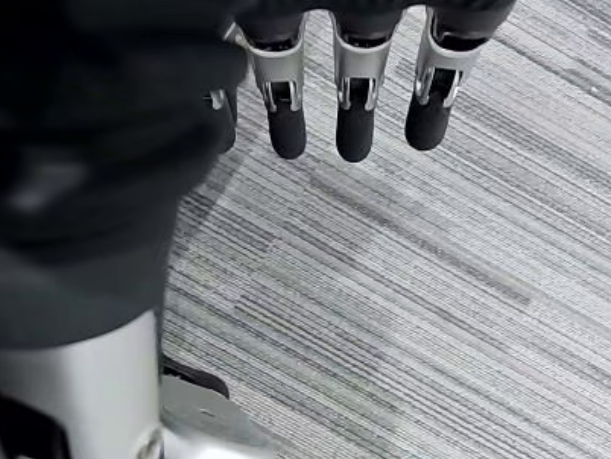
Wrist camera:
Depth estimate for pixel <596, 73>, please.
[A] 69 centimetres [B] 148 centimetres
A
Distance, pixel <484, 199> to pixel <446, 265>?
[A] 7 centimetres [B] 5 centimetres [C] 4 centimetres [D] 11 centimetres
D
Looking at this photo, what's the depth of pixel <116, 433>?
[A] 13 centimetres [B] 52 centimetres [C] 26 centimetres
A
Assess if pixel <484, 199> is at a larger distance from the camera than pixel <113, 66>.
[A] Yes [B] No
A
Along the viewing direction, how far away is pixel <307, 395>?
[A] 56 centimetres [B] 38 centimetres
A
In this picture, how far from the camera is pixel <605, 228>?
[A] 64 centimetres [B] 148 centimetres [C] 225 centimetres [D] 97 centimetres
A
Find the depth of pixel <446, 265>.
[A] 61 centimetres [B] 105 centimetres
A
Distance between pixel <596, 73> and pixel <116, 433> please
[A] 45 centimetres [B] 15 centimetres [C] 79 centimetres [D] 26 centimetres
C
